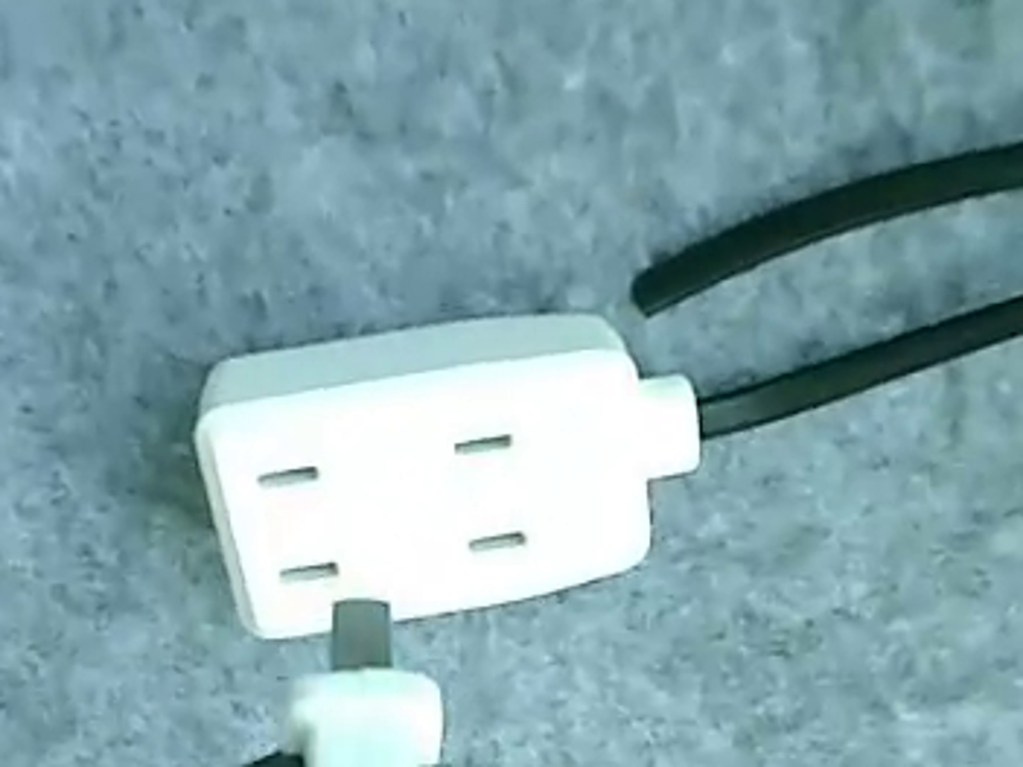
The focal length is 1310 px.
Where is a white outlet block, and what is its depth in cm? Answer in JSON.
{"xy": [424, 473], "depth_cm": 14.7}
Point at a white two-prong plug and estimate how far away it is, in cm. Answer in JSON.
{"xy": [362, 739], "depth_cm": 12.6}
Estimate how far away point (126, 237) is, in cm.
15.7
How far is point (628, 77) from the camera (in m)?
0.15
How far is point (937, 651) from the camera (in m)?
0.18
